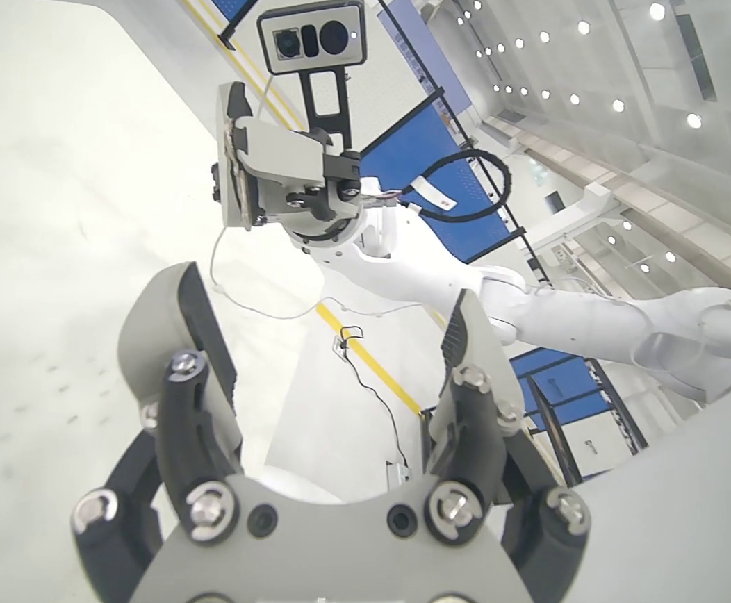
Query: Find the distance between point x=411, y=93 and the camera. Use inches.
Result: Approximately 98.8 in.
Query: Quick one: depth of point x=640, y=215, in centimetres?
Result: Approximately 501.7 cm.
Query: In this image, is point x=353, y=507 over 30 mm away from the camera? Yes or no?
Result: yes
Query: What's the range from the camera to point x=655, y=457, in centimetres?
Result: Roughly 32.8 cm from the viewpoint.
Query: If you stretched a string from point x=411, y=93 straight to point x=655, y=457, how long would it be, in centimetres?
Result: Looks like 280.3 cm.
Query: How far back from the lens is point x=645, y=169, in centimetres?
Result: Around 509.8 cm.
